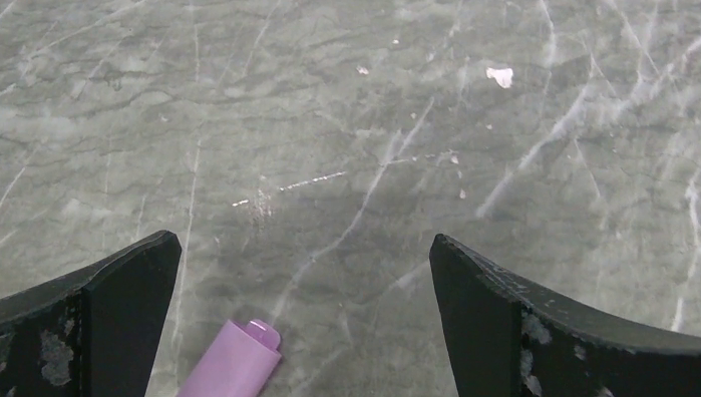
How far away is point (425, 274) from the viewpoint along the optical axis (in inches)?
6.85

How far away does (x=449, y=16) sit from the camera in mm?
215

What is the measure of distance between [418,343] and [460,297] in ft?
0.18

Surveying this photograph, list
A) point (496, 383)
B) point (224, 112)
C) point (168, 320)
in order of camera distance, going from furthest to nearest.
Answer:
1. point (224, 112)
2. point (168, 320)
3. point (496, 383)

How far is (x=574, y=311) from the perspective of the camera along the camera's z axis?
0.277 ft

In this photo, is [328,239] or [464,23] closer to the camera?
[328,239]

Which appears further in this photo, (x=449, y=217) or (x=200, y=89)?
(x=200, y=89)

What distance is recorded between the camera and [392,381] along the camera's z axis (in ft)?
0.53

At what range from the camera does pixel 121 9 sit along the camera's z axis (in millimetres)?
224

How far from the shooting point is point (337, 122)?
0.20 meters

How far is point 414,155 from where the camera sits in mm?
191

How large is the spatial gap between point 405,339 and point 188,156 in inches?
4.84

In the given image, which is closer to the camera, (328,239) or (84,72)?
(328,239)

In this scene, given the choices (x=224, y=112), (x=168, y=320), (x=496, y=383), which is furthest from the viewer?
(x=224, y=112)

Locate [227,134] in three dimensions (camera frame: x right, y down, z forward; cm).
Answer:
(-5.7, -3.0, 19.7)

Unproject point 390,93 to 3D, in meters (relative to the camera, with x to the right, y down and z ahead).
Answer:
(0.018, -0.049, 0.202)

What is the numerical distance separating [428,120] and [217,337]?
0.13 m

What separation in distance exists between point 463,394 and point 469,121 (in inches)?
4.65

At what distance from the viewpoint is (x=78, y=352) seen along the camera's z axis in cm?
8.5

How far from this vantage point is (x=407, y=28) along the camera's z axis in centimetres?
21.3

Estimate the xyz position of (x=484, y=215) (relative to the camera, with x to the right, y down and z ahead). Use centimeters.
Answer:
(5.5, 0.7, 18.2)

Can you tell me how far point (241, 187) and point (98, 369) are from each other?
10.5 cm

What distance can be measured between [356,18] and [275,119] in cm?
6.9
